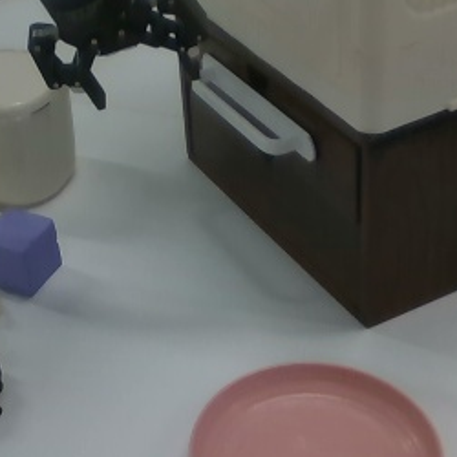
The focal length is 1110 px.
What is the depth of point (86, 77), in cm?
98.7
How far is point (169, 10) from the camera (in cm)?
91.1
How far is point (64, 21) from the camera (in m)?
0.893
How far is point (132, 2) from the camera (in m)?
0.909
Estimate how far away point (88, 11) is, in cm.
88.1
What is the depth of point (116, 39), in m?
0.937
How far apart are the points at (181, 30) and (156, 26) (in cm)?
2.2
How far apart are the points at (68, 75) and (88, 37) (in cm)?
5.9
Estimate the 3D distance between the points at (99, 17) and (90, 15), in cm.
0.8
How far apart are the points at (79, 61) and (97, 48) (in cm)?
2.4
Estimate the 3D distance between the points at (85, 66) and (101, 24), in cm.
7.2
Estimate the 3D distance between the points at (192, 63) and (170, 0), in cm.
8.2
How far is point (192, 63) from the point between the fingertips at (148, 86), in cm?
5.3
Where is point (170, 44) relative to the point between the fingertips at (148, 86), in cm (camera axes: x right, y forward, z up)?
1.4, -5.8, 3.2
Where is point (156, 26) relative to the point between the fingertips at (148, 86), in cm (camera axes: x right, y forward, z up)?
0.3, -5.2, 4.8
